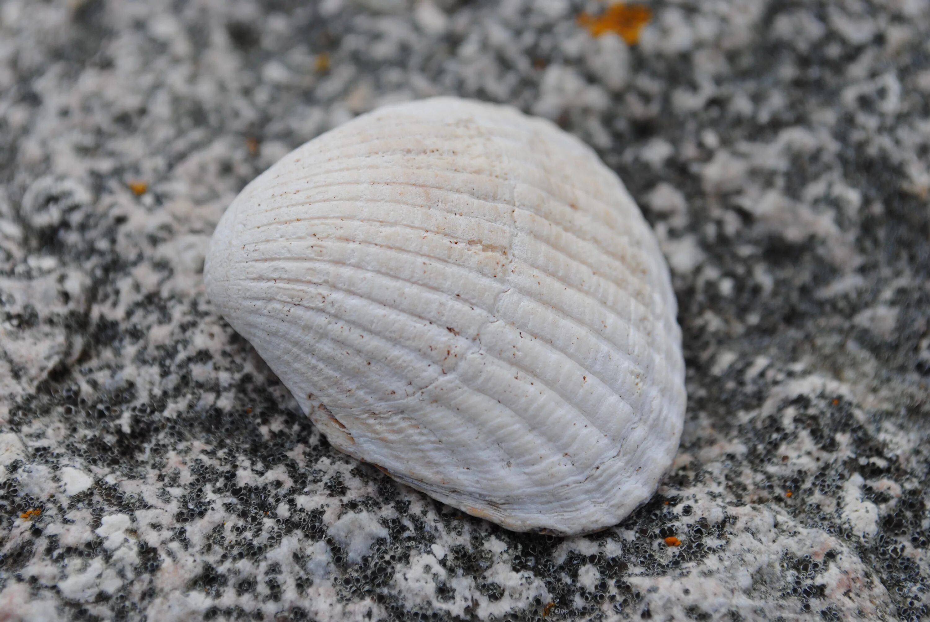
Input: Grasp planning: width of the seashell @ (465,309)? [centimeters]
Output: 3.4 cm
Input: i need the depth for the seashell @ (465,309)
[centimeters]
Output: 6.4 cm
